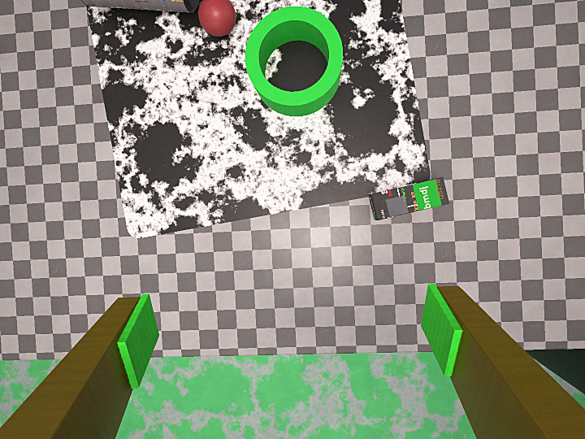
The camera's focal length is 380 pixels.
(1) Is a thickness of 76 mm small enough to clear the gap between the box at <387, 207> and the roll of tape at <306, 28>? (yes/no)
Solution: yes
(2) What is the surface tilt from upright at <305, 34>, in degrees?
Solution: around 0°
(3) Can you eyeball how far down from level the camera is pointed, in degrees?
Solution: around 85°
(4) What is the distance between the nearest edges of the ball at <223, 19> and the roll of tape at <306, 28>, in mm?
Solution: around 34 mm
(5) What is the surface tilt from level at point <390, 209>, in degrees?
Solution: around 0°
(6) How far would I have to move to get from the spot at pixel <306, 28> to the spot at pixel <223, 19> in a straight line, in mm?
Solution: around 94 mm
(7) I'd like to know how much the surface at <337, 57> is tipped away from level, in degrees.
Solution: around 1°
